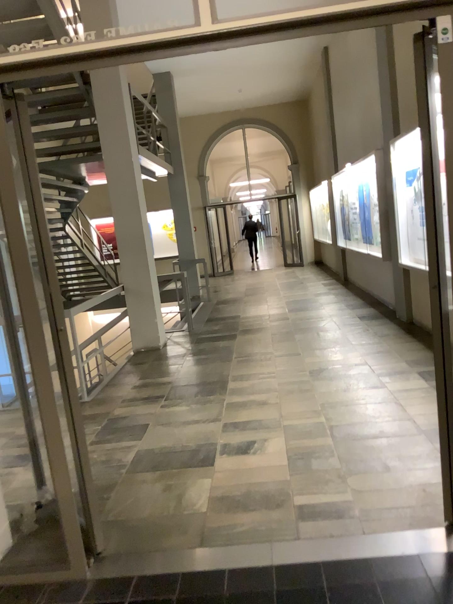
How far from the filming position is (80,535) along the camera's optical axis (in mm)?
2281

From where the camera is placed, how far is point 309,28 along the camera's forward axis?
1775mm

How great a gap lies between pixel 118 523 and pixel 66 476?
60 cm

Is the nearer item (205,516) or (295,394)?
(205,516)

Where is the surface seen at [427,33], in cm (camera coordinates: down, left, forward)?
(-100, -75, 188)

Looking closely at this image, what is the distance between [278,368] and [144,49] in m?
3.59

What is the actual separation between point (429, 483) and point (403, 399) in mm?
1298

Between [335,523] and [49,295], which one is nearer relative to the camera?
[49,295]

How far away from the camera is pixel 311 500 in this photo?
2592 millimetres

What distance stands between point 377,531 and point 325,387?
2042 millimetres

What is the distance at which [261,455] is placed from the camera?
10.4 feet

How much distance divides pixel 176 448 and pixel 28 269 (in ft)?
6.10

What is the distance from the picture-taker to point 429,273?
2.13 m

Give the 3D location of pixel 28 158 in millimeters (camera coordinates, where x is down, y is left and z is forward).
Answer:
(-582, 815, 2049)

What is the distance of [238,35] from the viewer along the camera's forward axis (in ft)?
5.97

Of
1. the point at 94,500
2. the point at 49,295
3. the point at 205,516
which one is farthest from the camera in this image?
the point at 94,500

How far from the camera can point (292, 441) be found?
333cm

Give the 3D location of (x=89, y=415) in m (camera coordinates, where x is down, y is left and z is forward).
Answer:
(0.99, 1.19, 4.32)

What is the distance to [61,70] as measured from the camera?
6.22 ft

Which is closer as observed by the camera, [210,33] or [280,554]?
[210,33]

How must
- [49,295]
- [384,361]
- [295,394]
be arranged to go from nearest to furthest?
[49,295]
[295,394]
[384,361]

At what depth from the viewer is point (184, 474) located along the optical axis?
3057mm

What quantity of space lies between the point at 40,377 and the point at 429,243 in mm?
1698
